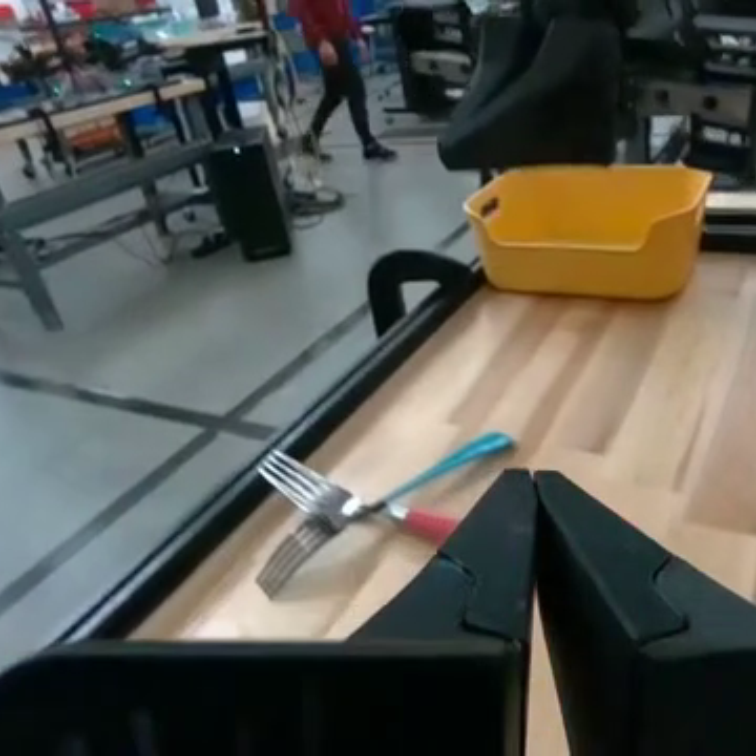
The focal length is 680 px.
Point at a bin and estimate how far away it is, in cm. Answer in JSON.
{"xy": [589, 229], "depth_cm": 69.4}
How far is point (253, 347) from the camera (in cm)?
271.7
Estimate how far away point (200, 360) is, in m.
2.665
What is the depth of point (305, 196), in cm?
430.7
